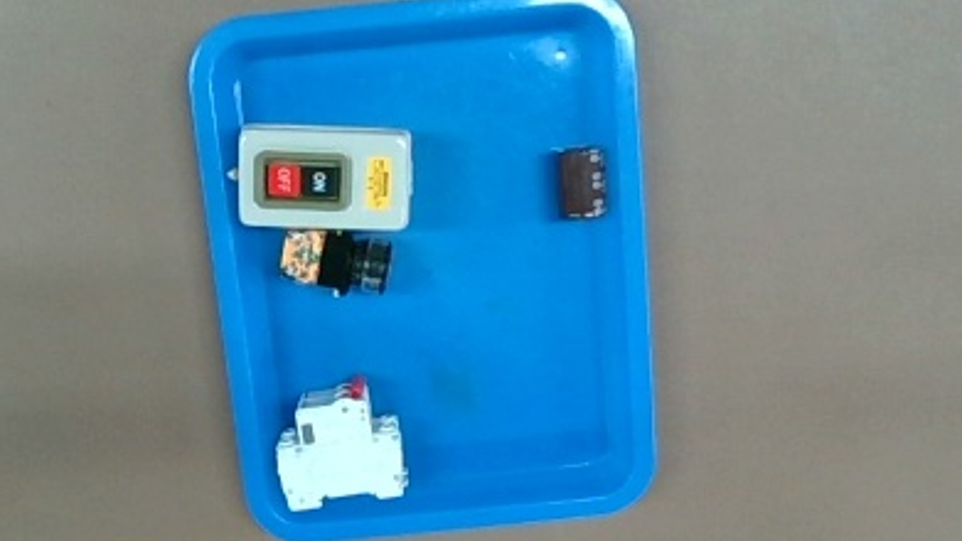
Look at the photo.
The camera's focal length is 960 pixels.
The width across the blue tray at (508, 347) works out to twenty-six centimetres.
